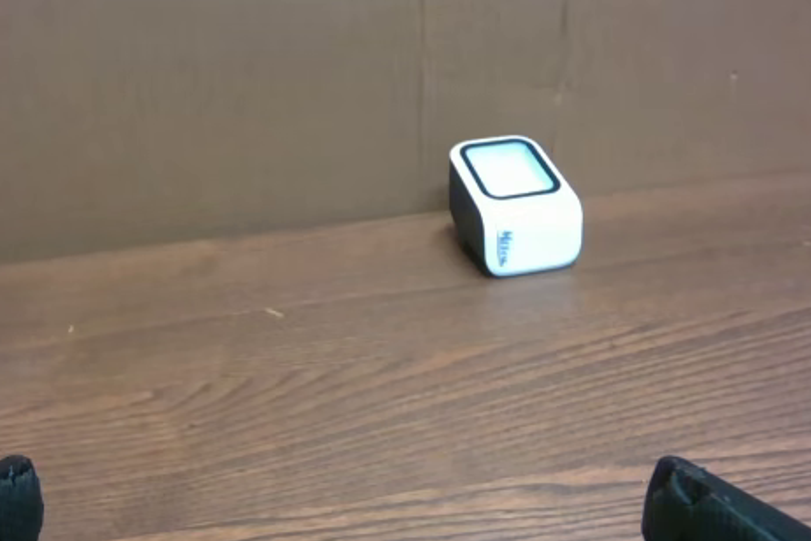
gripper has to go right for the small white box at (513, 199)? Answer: Yes.
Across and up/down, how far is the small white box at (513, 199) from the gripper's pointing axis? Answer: Right 154 mm, down 73 mm.
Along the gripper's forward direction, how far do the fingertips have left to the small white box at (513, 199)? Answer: 402 mm.
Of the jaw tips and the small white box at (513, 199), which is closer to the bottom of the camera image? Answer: The jaw tips.
